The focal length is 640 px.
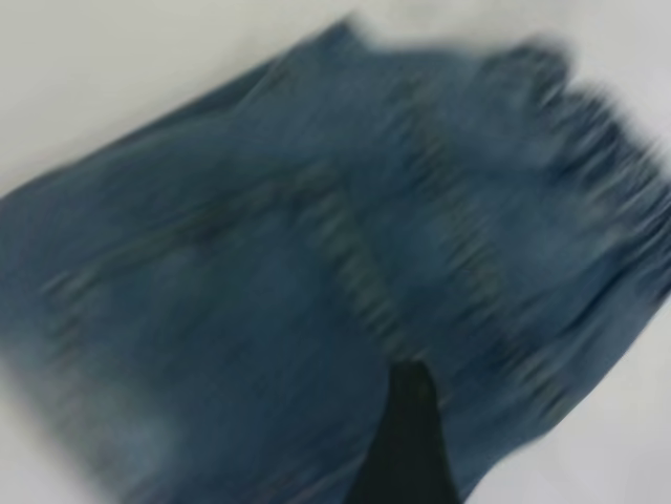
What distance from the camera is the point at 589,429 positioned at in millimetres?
279

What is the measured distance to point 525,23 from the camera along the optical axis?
11.76 inches

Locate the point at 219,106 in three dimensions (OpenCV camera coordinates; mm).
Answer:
(-52, -64, 271)

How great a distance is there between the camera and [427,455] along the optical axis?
0.303 feet

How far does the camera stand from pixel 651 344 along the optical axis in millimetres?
287

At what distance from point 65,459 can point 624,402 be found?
230 millimetres

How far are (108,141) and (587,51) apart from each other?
21.8 cm

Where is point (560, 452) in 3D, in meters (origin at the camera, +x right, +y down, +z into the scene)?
(0.093, 0.082, 0.276)

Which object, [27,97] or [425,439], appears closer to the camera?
[425,439]

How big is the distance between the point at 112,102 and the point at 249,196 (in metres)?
0.07

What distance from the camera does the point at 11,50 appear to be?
0.26 metres

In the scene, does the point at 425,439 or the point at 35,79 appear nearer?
the point at 425,439

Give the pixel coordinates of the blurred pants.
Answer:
[262,314]

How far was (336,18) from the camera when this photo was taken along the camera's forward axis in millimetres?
285

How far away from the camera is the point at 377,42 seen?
28.5 cm

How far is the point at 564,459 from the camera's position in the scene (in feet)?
0.91

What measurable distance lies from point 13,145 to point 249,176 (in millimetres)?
93
